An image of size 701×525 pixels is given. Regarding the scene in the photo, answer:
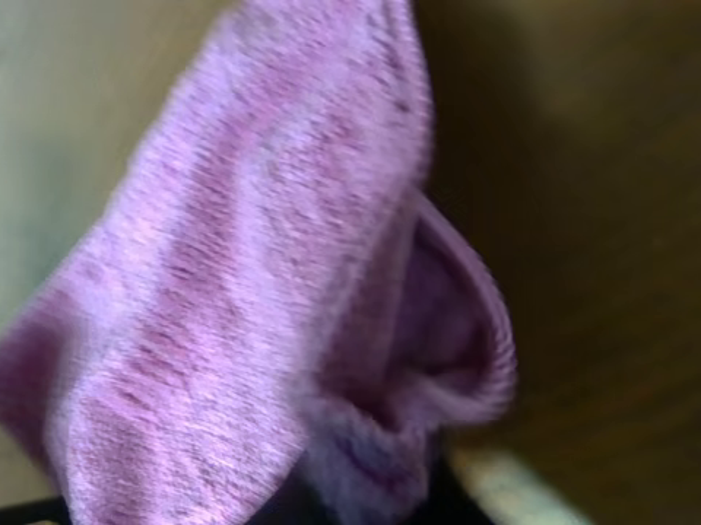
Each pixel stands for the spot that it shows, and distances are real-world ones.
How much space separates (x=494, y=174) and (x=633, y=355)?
4.3cm

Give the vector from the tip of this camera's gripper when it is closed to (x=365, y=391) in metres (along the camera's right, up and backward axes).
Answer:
(0.000, 0.008, 0.000)

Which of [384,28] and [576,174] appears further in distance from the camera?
[384,28]

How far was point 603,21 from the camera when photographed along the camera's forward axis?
82mm

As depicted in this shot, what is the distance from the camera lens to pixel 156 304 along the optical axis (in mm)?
169

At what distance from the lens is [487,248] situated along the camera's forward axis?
9.8 cm

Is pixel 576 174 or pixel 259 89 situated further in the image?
pixel 259 89

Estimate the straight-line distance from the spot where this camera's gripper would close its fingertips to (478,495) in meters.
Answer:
0.029

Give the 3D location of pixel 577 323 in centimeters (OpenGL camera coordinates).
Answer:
(4.2, -1.1, -8.6)

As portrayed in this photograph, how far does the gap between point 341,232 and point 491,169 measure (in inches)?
1.54

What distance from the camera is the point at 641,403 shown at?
0.080m

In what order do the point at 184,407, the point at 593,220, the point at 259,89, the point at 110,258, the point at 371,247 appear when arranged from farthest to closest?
the point at 110,258 → the point at 184,407 → the point at 259,89 → the point at 371,247 → the point at 593,220

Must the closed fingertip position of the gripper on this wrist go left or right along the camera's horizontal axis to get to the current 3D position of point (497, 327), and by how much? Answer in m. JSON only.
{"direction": "right", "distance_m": 0.026}

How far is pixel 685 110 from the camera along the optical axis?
2.92 inches

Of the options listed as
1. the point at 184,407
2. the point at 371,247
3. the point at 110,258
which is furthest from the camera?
the point at 110,258

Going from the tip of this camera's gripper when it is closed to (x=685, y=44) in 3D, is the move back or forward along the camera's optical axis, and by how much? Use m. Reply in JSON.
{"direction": "back", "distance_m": 0.021}

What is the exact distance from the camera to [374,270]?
4.09 inches

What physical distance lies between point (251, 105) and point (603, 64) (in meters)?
0.094

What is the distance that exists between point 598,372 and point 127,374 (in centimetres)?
15.8

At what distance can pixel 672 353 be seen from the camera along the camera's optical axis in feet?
0.251

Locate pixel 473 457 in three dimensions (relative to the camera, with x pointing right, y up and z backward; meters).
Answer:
(0.027, -0.042, -0.101)

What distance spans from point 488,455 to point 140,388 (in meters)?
0.129

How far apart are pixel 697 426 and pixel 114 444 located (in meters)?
0.184

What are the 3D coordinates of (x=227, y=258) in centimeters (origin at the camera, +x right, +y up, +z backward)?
(-3.8, 0.1, -14.9)

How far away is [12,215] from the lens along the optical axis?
0.307 m

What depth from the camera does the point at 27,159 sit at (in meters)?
0.287

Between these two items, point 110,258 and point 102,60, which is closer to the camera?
point 110,258
